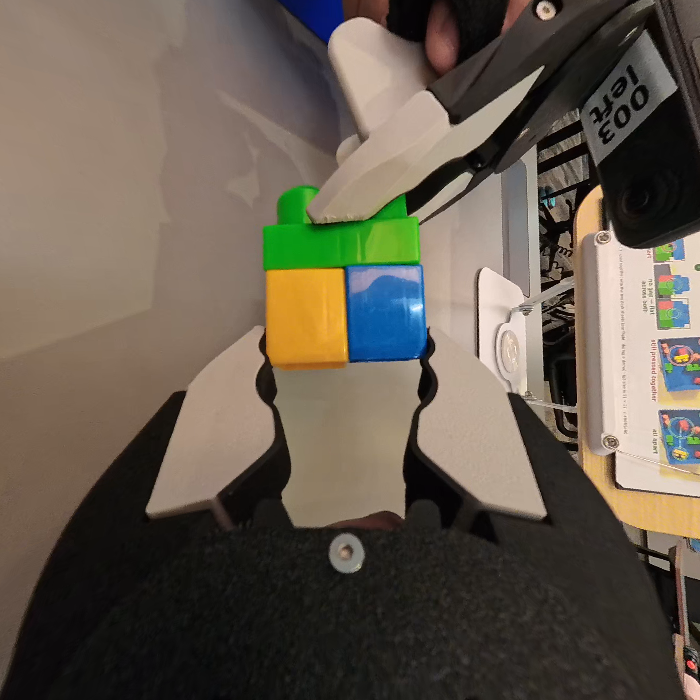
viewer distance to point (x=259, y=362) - 10.1 centimetres
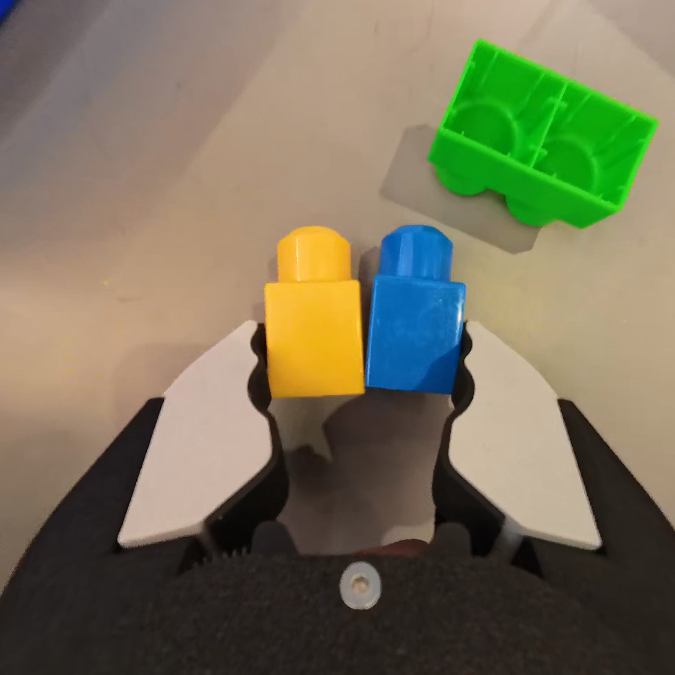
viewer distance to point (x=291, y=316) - 11.6 centimetres
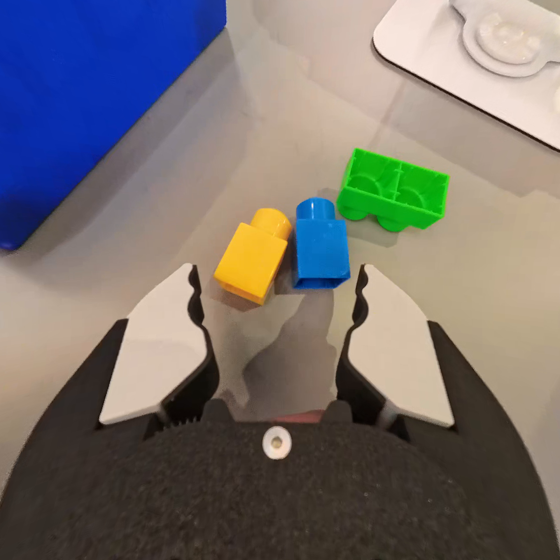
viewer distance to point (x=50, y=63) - 12.2 centimetres
